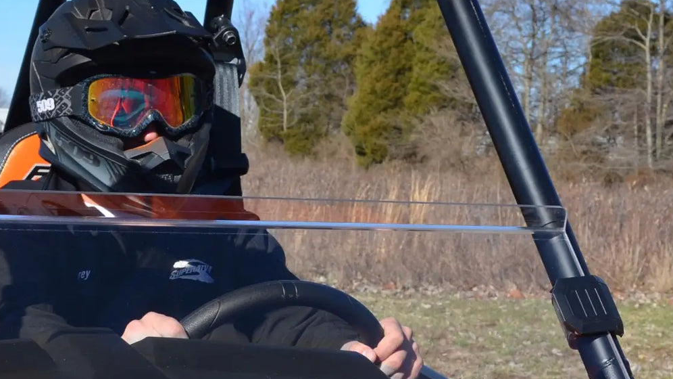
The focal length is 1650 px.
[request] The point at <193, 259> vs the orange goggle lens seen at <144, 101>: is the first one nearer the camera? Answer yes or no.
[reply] Yes
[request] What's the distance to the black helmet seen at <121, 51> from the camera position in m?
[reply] About 2.38 metres
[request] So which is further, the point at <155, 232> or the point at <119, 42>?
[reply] The point at <119, 42>
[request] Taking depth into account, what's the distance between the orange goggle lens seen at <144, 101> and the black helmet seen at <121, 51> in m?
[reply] About 0.08 metres
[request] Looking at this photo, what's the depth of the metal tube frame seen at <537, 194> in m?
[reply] About 1.97 metres
